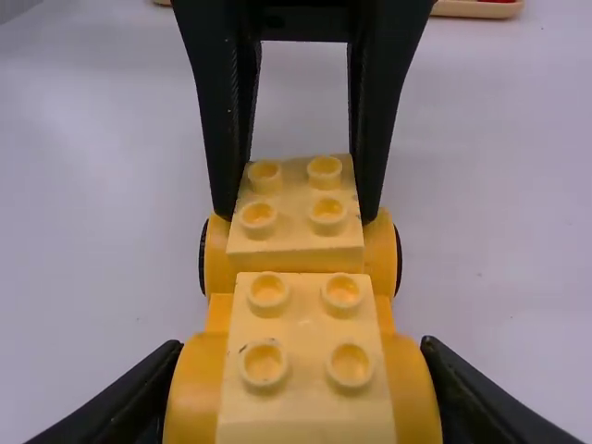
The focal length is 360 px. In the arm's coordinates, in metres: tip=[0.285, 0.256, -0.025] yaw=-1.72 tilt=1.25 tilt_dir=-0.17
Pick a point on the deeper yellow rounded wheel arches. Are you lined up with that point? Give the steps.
Deeper yellow rounded wheel arches: at (197, 389)
Spot straight below the gripper: (299, 359)
Gap right in the picture ~ -0.021 m
Gap up in the picture ~ -0.015 m
Picture right, in the arm's axes = (cos(yaw), sin(yaw)) = (cos(-1.72), sin(-1.72)) = (-0.149, -0.989)
Picture up, in the arm's axes = (-sin(yaw), cos(yaw)) = (0.989, -0.149)
Move = gap right * picture right + gap up * picture up = -0.021 * (-0.149, -0.989) + (-0.015) * (0.989, -0.149) = (-0.012, 0.023) m
Goal = tip + move = (0.285, 0.256) + (-0.012, 0.023) = (0.273, 0.279) m
Distance to move = sqrt((-0.012)**2 + 0.023**2) = 0.026 m
Lined up (within 0.02 m)? 0.026 >= 0.02, so no
